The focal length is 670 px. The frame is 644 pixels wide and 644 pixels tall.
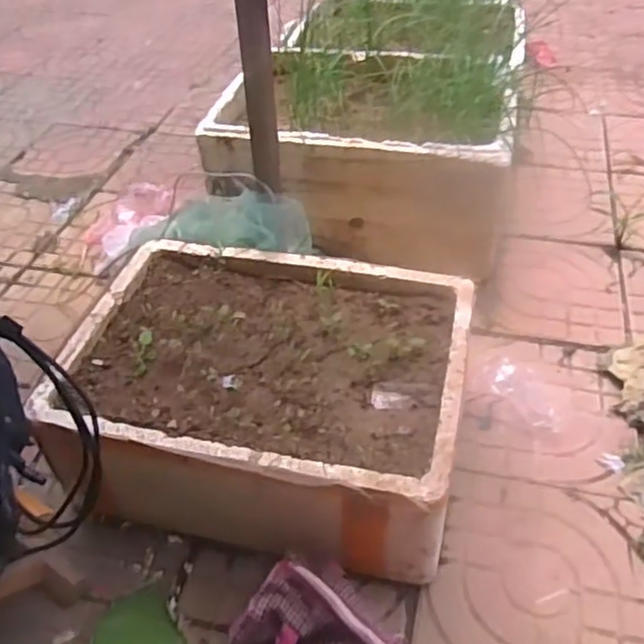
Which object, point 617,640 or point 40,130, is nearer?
point 617,640

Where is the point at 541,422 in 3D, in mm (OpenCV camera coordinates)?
(348, 159, 1070)

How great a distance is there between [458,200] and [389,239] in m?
0.174

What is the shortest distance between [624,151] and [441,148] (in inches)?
29.93

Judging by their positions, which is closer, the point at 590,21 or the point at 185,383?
the point at 185,383

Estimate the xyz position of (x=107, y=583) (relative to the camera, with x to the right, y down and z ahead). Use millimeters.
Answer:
(-297, 362, 951)

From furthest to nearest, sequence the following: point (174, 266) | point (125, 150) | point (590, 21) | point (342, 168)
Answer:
point (590, 21) → point (125, 150) → point (342, 168) → point (174, 266)

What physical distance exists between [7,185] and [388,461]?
133.0cm

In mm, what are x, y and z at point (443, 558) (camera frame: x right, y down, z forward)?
(164, 320, 924)

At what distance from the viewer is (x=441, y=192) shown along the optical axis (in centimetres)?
120.4

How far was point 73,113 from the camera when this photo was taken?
2.001 metres

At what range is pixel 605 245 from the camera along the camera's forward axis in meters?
1.396

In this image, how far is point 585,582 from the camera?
89.0 cm

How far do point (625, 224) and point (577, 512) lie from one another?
690mm

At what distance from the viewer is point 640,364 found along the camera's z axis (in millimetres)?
1120

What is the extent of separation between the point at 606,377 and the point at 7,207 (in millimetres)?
1400

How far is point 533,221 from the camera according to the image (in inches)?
55.06

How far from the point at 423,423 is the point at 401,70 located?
781mm

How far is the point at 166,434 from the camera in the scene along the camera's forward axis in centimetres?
84.8

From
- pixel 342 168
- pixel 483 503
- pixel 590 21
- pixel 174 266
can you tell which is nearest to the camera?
pixel 483 503

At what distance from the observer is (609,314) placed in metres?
1.249

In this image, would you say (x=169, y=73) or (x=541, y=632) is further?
(x=169, y=73)

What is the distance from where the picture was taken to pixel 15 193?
166.6cm
